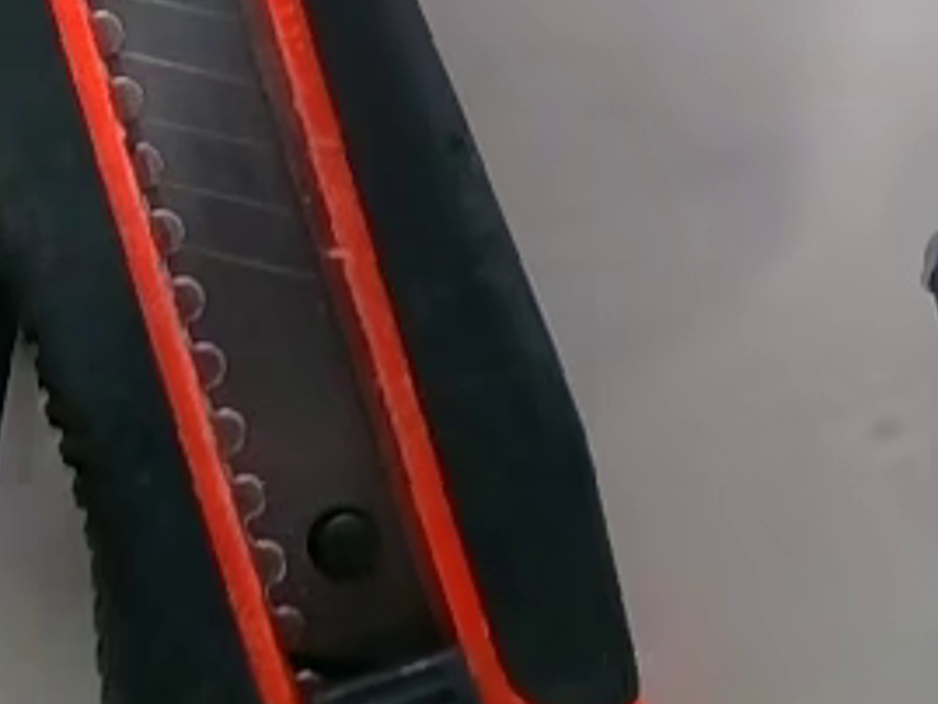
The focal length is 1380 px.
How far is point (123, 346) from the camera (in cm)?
8.6
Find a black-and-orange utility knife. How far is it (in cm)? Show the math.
Position in the image: (367, 667)
Endpoints: (3, 244), (469, 138)
Apparent size = sqrt((469 - 3)**2 + (244 - 138)**2) = 478 px
Real size ~ 3.1 cm
Distance = focal length * real size / apparent size = 1380 * 3.1 / 478 = 8.9 cm
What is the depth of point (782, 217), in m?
0.113
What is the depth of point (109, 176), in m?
0.088
